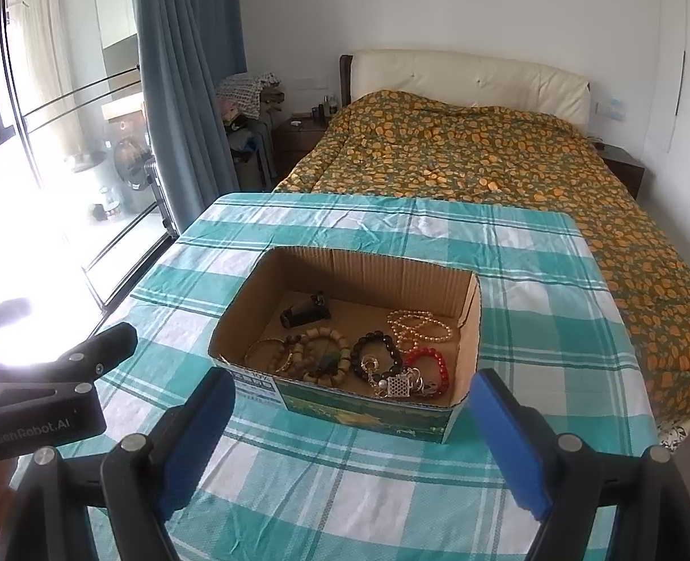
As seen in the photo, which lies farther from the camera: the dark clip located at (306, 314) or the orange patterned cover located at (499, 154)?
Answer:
the orange patterned cover
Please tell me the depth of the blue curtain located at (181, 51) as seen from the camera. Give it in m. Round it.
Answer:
about 1.42 m
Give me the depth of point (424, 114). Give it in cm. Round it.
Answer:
about 191 cm
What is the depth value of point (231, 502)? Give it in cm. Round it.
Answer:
about 31 cm
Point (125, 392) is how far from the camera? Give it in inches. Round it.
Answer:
about 17 in
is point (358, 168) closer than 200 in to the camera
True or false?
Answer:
true
